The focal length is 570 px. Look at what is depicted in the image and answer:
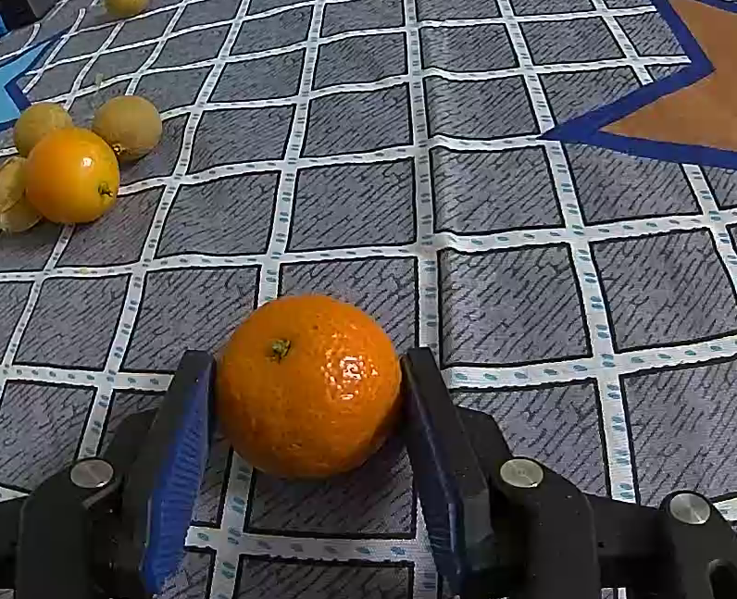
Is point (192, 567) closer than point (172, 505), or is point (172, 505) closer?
point (172, 505)

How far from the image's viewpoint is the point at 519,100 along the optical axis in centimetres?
18.3

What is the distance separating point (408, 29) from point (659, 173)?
0.401 feet

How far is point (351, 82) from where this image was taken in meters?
0.203

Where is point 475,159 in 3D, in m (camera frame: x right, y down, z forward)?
(0.033, -0.042, 0.169)

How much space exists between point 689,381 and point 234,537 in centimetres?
10.9

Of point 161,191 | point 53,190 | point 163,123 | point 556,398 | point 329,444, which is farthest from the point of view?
point 163,123

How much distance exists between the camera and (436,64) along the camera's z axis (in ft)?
0.653

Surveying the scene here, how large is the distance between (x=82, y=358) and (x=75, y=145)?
0.073 metres

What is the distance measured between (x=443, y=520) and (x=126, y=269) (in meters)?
0.132

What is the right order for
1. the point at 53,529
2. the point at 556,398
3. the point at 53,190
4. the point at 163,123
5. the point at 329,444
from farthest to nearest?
1. the point at 163,123
2. the point at 53,190
3. the point at 556,398
4. the point at 329,444
5. the point at 53,529

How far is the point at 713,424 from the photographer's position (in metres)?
0.112

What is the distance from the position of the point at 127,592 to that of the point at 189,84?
21.0 cm

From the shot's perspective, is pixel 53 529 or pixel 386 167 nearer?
pixel 53 529

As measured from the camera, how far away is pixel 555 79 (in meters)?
0.186

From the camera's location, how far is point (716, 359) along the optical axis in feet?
0.394

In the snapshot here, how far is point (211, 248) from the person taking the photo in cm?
16.7

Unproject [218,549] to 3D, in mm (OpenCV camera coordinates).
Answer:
(-32, 57, 117)

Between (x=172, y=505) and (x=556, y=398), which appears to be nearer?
(x=172, y=505)

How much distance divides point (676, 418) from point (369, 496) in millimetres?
71

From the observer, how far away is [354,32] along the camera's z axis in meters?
0.224

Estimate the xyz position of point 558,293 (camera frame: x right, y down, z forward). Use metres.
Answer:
(0.048, -0.001, 0.139)

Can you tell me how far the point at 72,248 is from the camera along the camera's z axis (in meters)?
0.181
